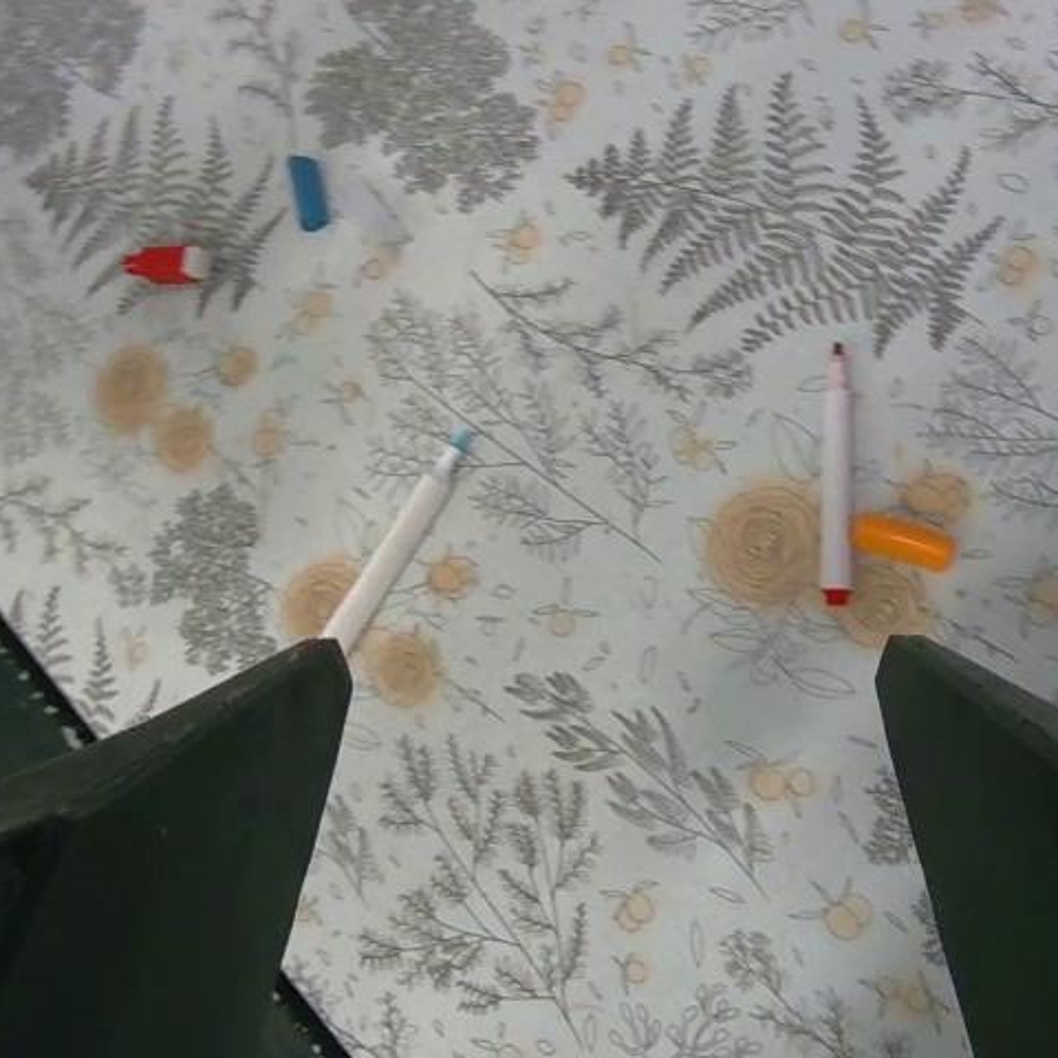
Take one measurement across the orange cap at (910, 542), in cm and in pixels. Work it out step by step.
Actual size ≈ 3.1 cm
Edge pixels: (853, 526), (952, 555)
Size in the image = √((952 − 853)² + (555 − 526)²) = 103 px
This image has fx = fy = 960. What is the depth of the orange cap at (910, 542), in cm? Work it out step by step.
Distance = focal length × actual size / size in the image = 960 × 3.1 / 103 = 28.9 cm
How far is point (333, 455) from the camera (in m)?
0.379
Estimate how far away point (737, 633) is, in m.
0.319
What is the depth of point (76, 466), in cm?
42.0
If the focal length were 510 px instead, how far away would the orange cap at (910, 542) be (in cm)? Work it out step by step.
Distance = focal length × actual size / size in the image = 510 × 3.1 / 103 = 15.3 cm
